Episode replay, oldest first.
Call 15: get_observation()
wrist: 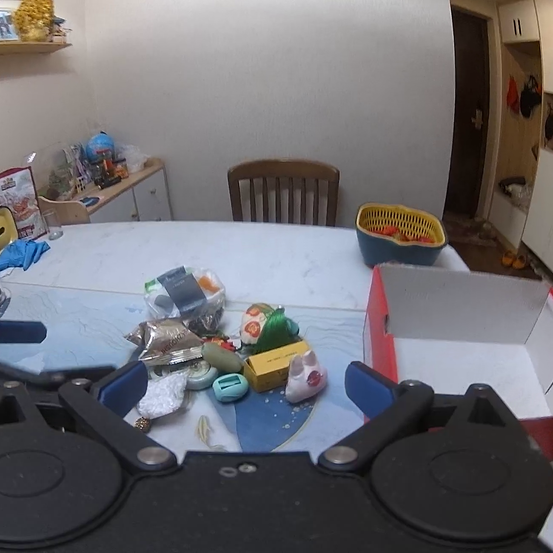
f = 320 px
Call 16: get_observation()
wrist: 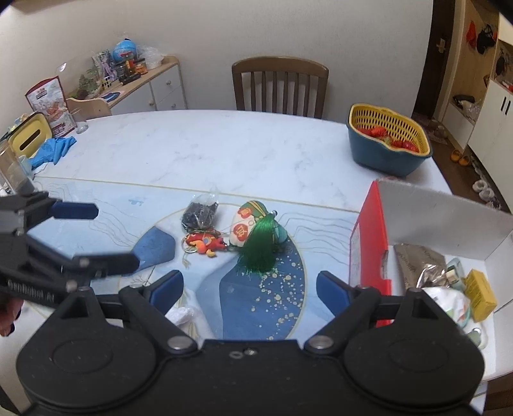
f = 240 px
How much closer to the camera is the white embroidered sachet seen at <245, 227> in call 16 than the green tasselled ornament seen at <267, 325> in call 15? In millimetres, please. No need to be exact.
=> 89 mm
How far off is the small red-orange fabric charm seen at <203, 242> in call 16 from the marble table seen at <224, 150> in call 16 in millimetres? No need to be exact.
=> 231 mm
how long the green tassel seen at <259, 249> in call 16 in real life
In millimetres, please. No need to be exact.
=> 64 mm
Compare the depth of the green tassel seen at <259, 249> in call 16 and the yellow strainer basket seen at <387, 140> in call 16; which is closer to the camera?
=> the green tassel
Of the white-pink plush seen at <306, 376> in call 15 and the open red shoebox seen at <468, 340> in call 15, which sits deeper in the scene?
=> the open red shoebox
